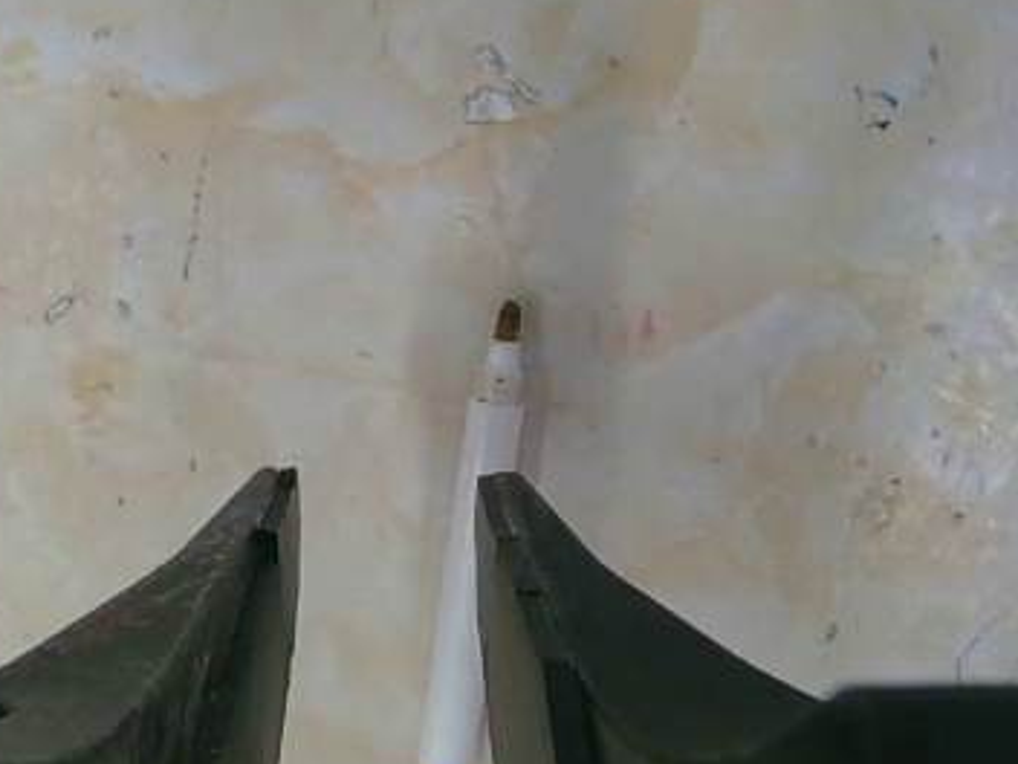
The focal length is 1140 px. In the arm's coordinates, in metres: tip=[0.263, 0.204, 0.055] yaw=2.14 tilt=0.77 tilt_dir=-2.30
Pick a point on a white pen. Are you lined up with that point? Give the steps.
White pen: pixel (493, 421)
Going straight down, the gripper lands at: (454, 432)
Offset right in the picture: about 0.007 m
Offset up in the picture: about 0.003 m
Picture right, in the arm's axes = (cos(yaw), sin(yaw)) = (cos(2.14), sin(2.14)) = (-0.539, 0.842)
Picture up, in the arm's axes = (-sin(yaw), cos(yaw)) = (-0.842, -0.539)
Move = offset right * picture right + offset up * picture up = 0.007 * (-0.539, 0.842) + 0.003 * (-0.842, -0.539) = (-0.006, 0.004) m
Goal = tip + move = (0.263, 0.204) + (-0.006, 0.004) = (0.257, 0.208) m
Length of the move = sqrt((-0.006)^2 + 0.004^2) = 0.007 m
Lined up (within 0.02 m)? 0.007 < 0.02, so yes
